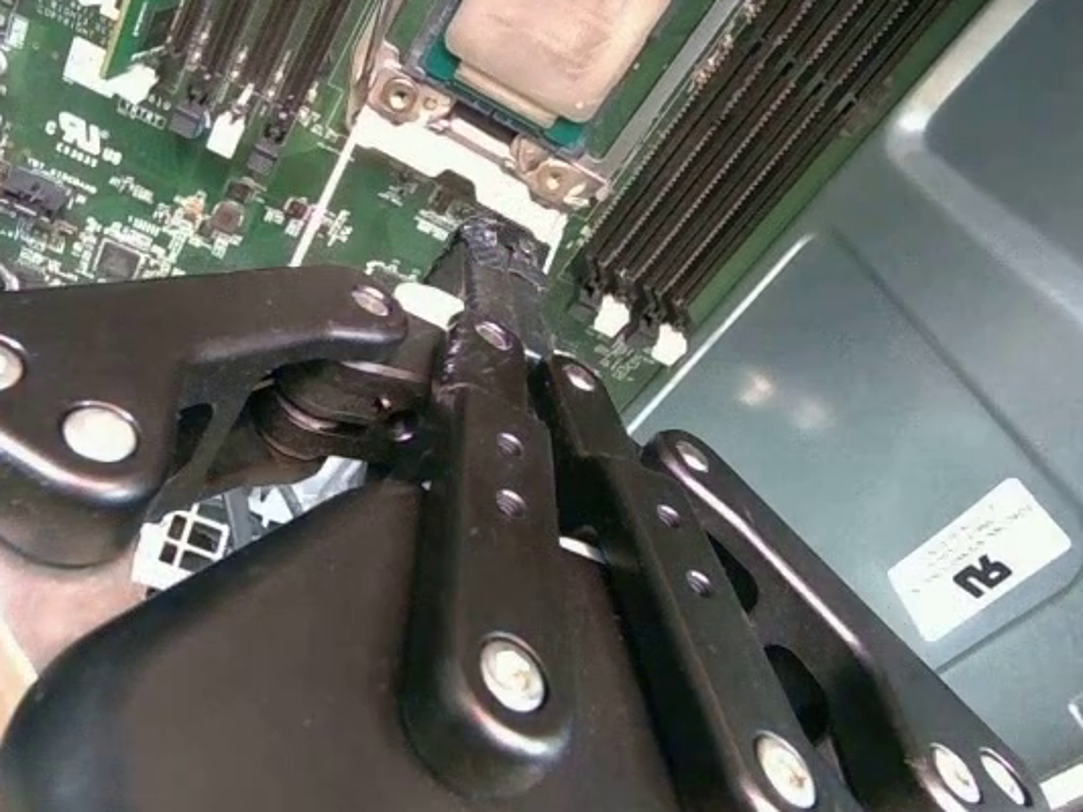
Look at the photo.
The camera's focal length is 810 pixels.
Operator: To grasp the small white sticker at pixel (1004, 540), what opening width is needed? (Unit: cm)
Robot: roughly 1.5 centimetres
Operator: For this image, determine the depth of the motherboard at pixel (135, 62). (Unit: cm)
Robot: roughly 18.1 centimetres
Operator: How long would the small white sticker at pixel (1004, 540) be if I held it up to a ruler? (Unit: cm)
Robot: roughly 3.0 centimetres
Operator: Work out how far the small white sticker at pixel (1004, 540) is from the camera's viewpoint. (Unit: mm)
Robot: roughly 140 millimetres
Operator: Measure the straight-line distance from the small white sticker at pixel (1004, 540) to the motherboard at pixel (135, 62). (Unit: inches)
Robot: roughly 7.8 inches
